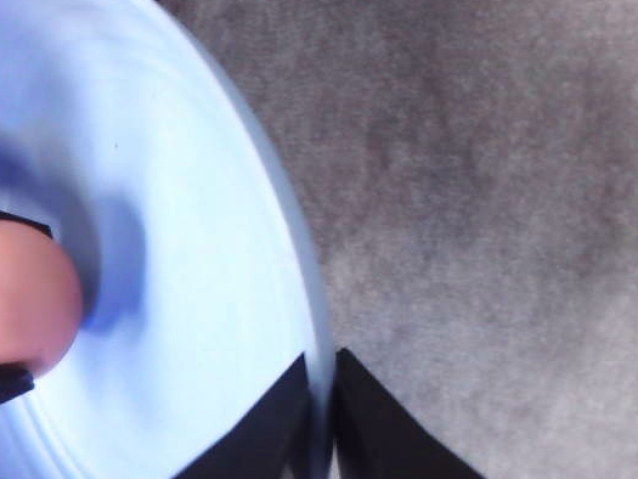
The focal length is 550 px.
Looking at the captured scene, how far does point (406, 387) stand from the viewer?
0.676 feet

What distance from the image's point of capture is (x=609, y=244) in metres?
0.164

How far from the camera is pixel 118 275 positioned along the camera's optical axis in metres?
0.185

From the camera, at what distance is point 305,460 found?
0.092 metres

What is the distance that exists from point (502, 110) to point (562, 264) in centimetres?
5.4

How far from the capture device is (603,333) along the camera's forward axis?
166 millimetres

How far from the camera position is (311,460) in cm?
9.8

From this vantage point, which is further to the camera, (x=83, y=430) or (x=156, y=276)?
(x=83, y=430)

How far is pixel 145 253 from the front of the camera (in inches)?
6.82

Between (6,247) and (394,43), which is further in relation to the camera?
(394,43)

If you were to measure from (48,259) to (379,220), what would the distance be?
0.379 ft

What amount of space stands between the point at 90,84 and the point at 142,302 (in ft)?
0.225

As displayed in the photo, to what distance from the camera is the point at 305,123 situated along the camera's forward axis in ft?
0.771

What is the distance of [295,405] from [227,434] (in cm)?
1.4

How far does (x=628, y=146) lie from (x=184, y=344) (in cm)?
14.4

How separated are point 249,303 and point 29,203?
11.1 centimetres

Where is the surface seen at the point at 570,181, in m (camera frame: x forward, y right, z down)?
(0.171, 0.078, -0.018)

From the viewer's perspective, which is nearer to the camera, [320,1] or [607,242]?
[607,242]

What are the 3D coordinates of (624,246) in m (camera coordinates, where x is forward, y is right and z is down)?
(0.162, 0.090, 0.002)

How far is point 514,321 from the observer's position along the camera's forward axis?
18.2cm

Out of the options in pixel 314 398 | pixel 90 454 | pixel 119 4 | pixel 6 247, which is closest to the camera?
pixel 314 398

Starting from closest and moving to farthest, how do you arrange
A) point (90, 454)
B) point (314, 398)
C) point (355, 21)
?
point (314, 398) < point (90, 454) < point (355, 21)

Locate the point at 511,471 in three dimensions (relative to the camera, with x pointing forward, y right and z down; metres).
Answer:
(0.182, 0.063, 0.076)
